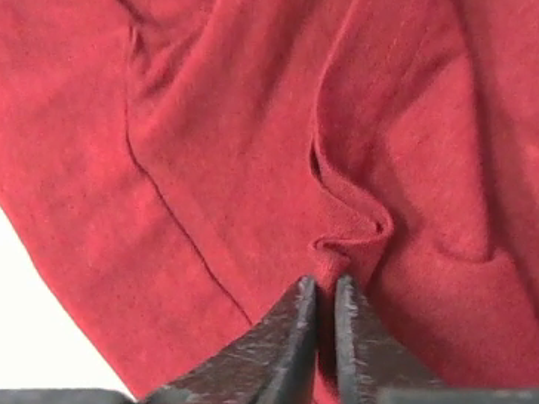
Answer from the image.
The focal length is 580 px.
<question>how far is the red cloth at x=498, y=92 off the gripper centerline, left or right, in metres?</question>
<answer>right by 0.045</answer>
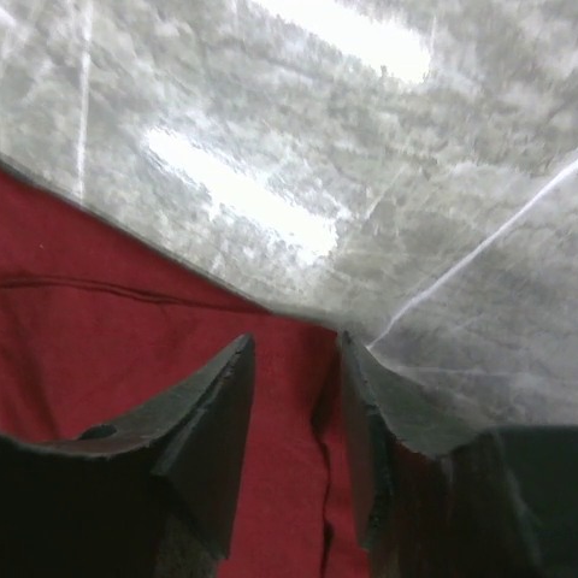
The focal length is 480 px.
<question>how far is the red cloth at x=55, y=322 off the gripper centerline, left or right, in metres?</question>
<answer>left by 0.109</answer>
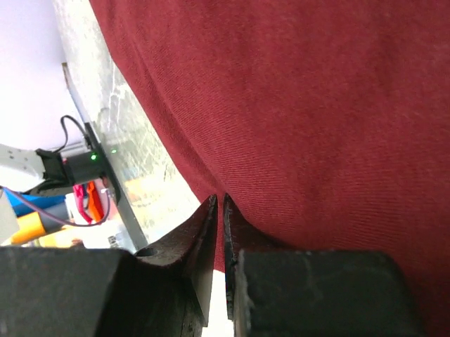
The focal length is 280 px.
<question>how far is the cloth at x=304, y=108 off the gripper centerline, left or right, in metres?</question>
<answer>right by 0.030</answer>
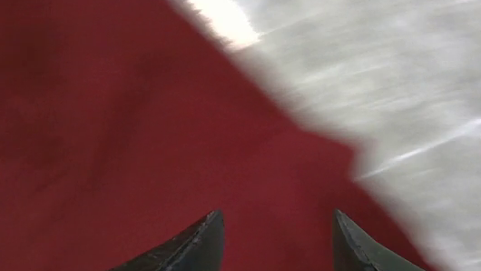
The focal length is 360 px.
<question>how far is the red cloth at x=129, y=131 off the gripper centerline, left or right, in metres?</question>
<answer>left by 0.091</answer>
